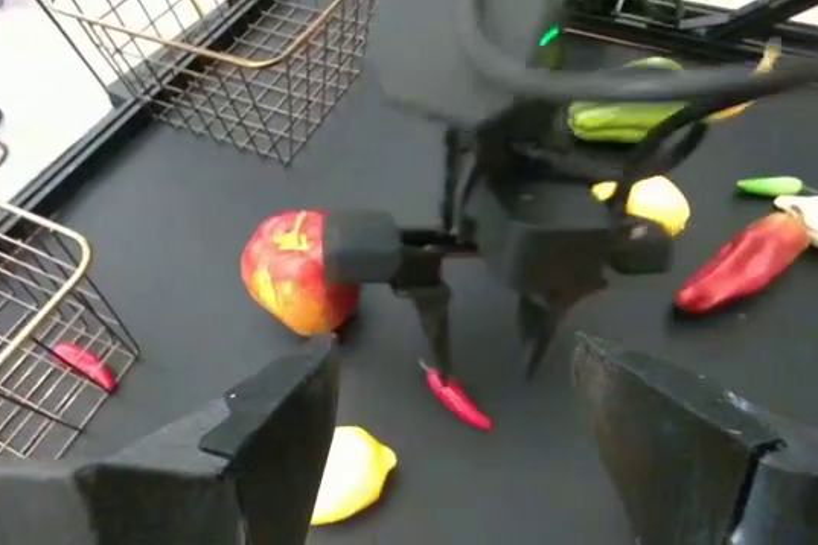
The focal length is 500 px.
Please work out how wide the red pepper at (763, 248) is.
Approx. 4.0 centimetres.
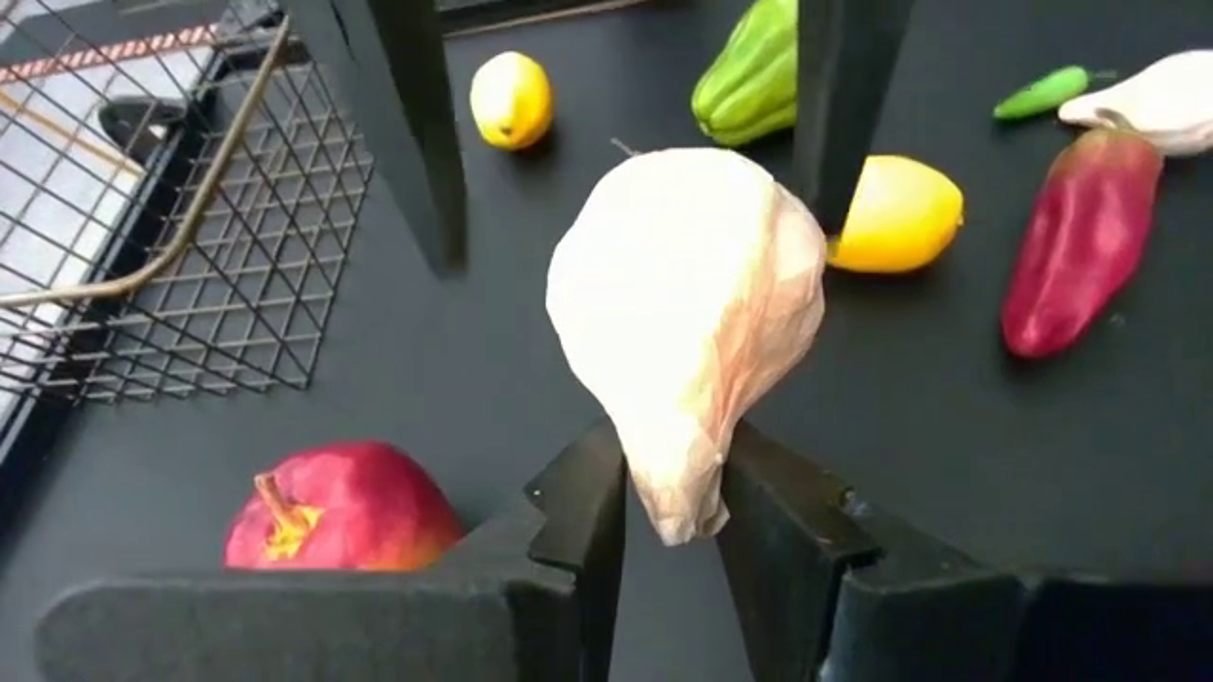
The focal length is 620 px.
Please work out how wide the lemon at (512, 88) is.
Approx. 5.0 centimetres.
